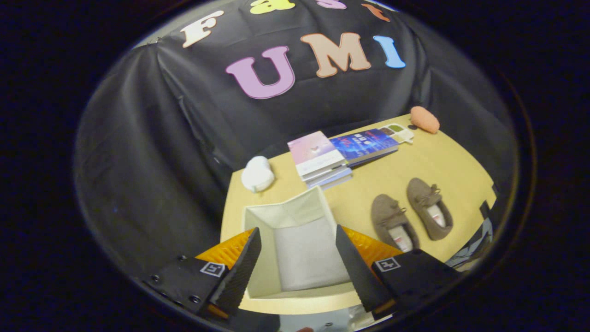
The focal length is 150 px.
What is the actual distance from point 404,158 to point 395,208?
1.025 ft

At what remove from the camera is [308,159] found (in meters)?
0.514

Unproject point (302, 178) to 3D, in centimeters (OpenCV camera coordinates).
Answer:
(1.0, 2.3, 48.1)

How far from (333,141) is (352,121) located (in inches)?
13.52

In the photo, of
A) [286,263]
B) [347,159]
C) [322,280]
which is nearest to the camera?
[322,280]

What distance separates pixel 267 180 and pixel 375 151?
431mm

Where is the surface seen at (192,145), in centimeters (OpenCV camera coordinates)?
(-59.7, -16.8, 68.5)

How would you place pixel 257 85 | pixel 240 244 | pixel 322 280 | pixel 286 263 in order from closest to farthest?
pixel 240 244, pixel 322 280, pixel 286 263, pixel 257 85

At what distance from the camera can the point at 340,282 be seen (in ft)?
0.800

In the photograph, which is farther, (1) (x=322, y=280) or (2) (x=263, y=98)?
(2) (x=263, y=98)

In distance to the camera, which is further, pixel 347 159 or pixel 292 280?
pixel 347 159

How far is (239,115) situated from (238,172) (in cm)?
35.4

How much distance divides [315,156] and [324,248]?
339 mm

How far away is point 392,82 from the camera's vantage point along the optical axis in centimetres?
63.3

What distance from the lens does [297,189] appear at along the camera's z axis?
0.550m

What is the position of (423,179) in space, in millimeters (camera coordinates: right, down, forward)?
(428, 28, 392)

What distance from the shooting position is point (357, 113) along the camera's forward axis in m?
0.780

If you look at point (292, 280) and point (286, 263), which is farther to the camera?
point (286, 263)

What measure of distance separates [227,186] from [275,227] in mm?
620

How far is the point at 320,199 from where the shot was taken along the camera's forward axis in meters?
0.343

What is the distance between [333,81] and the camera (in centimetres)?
63.5

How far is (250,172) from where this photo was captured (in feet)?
1.902

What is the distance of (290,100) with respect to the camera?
27.03 inches
